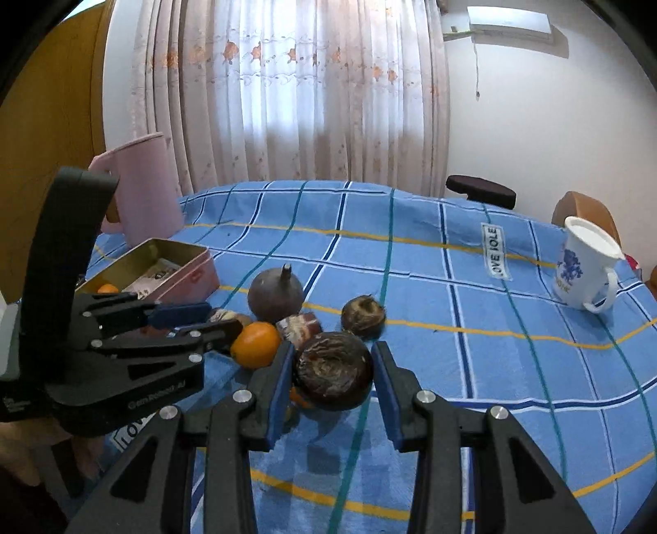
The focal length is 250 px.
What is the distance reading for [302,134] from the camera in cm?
115.4

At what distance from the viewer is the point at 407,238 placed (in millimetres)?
339

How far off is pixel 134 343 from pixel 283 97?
1.317m

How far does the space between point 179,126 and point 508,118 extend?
96.09 inches

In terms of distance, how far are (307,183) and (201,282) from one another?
10.45 inches

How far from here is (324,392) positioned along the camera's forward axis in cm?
10.1

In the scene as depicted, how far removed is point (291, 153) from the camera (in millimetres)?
1164

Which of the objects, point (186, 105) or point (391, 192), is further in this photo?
point (186, 105)

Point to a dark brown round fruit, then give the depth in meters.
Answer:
(332,371), 0.106 meters

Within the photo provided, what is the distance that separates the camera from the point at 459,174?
6.734 ft

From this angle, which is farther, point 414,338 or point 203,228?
point 203,228

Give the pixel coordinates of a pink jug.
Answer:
[143,189]

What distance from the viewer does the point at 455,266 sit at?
291 millimetres

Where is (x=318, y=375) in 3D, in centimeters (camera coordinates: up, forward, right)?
(-4.0, 10.4, -0.5)

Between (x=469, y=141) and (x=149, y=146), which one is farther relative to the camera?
(x=469, y=141)

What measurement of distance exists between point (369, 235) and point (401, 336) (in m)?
0.185

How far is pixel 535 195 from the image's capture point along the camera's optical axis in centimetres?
160.4

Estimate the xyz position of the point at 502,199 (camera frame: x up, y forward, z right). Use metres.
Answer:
(0.627, 1.491, 1.278)

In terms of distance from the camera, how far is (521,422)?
0.386ft
